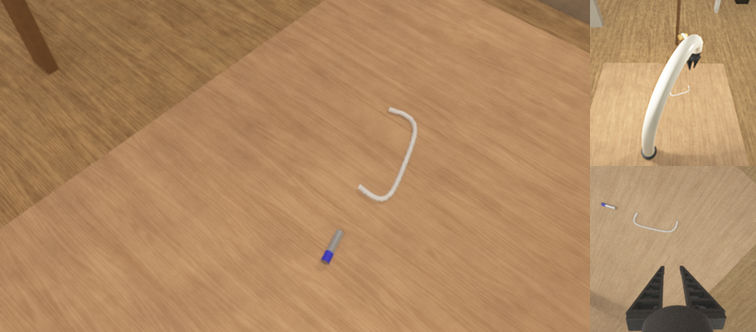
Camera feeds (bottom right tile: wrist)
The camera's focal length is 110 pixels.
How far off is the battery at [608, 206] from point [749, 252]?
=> 62.9 in.
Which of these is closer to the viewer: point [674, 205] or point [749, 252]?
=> Point [674, 205].
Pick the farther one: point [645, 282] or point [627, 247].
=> Point [645, 282].
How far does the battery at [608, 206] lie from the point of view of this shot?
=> 14.4 in.
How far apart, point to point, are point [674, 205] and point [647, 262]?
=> 9.6 in.
